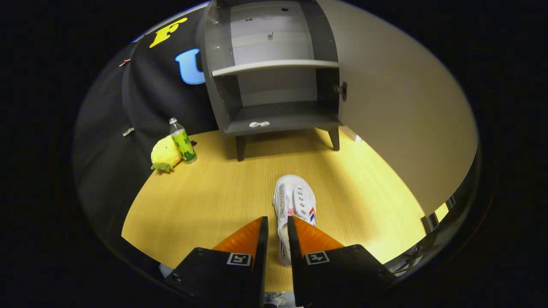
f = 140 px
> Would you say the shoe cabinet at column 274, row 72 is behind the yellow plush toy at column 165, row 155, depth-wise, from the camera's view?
Yep.
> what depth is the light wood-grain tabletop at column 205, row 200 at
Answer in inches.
12.8 inches.
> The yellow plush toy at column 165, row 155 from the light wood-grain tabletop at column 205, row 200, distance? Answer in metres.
Looks like 0.283 metres.
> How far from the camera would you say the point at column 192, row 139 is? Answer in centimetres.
Looks like 64.8 centimetres.
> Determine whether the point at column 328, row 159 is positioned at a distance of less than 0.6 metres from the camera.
Yep.
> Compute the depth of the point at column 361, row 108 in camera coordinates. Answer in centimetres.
The camera is 22.8 centimetres from the point at column 361, row 108.
